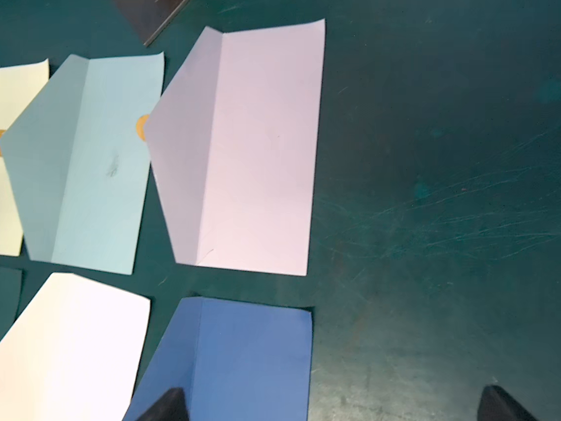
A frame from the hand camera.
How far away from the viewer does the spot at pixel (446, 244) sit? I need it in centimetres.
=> Somewhere near 24.1 cm.
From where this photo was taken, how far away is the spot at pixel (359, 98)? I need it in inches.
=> 11.4 in from the camera.
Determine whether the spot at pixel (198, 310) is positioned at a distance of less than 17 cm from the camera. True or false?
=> False
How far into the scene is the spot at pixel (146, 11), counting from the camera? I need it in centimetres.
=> The depth is 40.3 cm.
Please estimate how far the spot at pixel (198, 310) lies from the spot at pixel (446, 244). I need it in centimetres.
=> ~22.7 cm
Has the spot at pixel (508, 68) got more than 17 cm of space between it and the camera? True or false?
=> True
